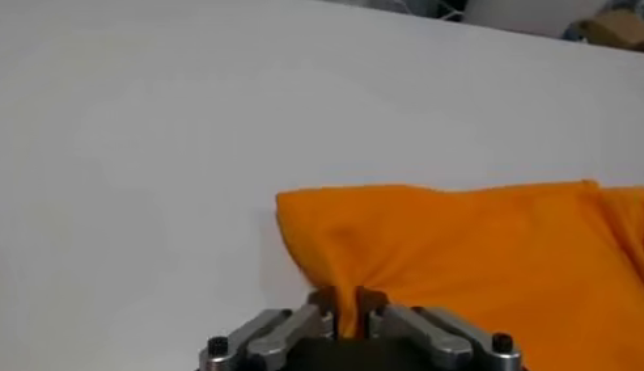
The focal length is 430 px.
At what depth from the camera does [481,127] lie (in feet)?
1.359

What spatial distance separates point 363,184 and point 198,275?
13.7cm

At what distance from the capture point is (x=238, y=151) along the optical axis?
12.26 inches

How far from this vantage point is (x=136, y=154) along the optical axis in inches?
11.36

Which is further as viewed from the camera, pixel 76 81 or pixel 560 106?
pixel 560 106

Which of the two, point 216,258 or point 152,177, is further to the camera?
point 152,177

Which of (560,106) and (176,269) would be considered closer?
(176,269)

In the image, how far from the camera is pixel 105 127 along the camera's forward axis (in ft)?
0.989

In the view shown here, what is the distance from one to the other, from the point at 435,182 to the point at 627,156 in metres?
0.249

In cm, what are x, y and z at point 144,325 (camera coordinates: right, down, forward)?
(-8.4, 6.6, 20.2)

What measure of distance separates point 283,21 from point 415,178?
0.281m

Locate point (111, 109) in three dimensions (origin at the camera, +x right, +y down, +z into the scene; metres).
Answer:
(-0.155, -0.056, 0.318)

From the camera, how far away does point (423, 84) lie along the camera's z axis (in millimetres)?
458

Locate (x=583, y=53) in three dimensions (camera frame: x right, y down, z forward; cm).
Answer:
(40.4, -20.4, 66.0)

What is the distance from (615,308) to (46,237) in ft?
1.108

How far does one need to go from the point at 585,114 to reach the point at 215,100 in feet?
1.362

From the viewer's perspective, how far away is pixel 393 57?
494 mm

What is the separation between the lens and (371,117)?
0.384 metres

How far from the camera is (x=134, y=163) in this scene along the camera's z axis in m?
0.282

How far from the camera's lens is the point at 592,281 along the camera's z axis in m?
0.274

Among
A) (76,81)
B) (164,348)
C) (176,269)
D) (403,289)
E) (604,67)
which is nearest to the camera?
(164,348)

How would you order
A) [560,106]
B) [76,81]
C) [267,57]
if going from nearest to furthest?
1. [76,81]
2. [267,57]
3. [560,106]

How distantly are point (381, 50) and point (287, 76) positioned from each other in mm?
147
